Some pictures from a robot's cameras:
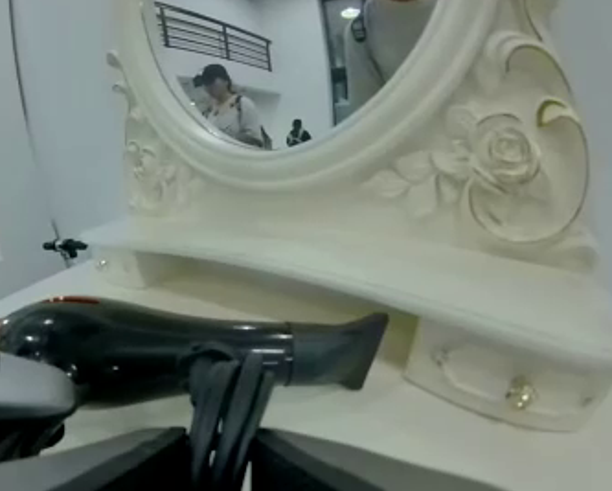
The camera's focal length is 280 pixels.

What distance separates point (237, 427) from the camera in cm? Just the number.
8.7
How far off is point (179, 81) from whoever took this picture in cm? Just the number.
40.5
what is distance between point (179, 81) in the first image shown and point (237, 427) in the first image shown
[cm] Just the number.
50.0
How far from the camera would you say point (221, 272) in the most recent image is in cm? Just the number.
41.6
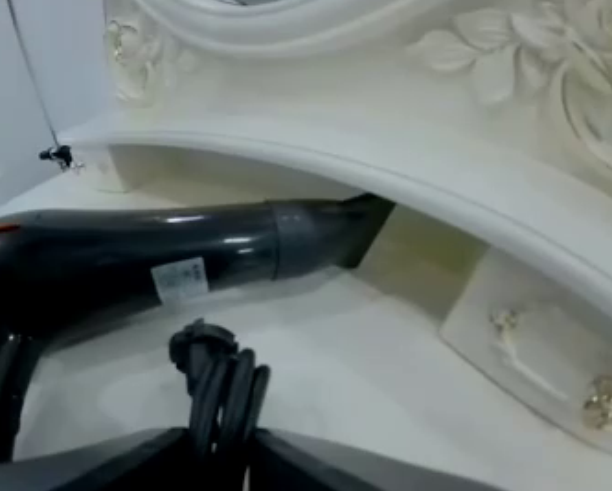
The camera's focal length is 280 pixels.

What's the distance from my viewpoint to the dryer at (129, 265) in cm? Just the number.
11.4
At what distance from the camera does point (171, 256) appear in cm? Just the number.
12.3
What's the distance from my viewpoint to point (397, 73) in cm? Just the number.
20.6
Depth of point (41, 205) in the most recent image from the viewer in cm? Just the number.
32.3
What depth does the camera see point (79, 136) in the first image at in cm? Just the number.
58.3
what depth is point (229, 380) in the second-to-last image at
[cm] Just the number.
9.5
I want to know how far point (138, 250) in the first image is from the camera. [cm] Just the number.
37.0
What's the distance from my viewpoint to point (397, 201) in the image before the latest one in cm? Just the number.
30.4
